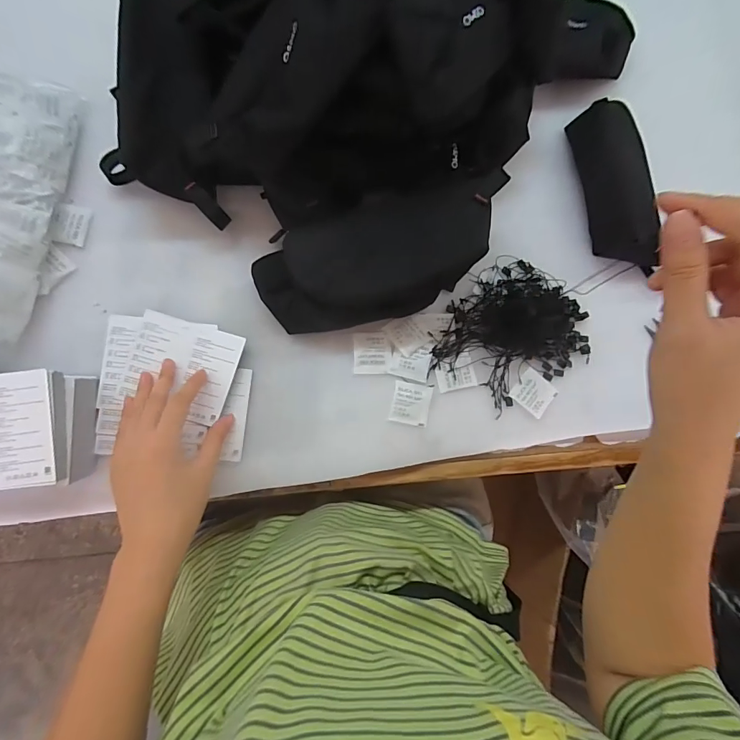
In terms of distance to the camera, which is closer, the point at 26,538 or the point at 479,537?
the point at 479,537

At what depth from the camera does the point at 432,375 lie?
434mm

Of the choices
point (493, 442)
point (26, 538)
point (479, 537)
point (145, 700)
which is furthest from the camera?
point (26, 538)

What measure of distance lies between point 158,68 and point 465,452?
0.456 m

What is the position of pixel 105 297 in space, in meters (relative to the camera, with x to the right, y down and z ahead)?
(-0.259, -0.070, 0.410)

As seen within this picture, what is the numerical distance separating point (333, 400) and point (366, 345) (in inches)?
2.57

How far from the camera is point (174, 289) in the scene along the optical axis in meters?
0.414

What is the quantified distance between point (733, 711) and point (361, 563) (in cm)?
24.4

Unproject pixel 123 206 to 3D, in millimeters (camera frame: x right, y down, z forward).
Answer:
(-245, -163, 417)

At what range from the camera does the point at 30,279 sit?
0.380 metres

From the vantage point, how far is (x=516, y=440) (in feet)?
1.441

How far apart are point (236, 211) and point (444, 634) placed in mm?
420

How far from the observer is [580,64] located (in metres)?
0.479

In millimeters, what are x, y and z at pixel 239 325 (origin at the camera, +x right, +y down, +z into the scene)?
(-129, -45, 417)

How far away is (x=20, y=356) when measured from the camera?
38.2cm

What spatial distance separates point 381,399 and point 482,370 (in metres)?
0.111

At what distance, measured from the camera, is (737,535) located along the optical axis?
2.749ft

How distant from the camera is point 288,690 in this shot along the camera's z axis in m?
0.230

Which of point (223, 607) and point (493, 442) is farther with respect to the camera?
point (493, 442)

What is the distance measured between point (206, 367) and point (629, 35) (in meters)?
0.594

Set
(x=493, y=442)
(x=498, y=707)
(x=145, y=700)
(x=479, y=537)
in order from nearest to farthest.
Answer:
1. (x=498, y=707)
2. (x=145, y=700)
3. (x=493, y=442)
4. (x=479, y=537)

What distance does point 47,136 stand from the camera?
39.6 cm

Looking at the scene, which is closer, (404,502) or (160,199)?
(160,199)
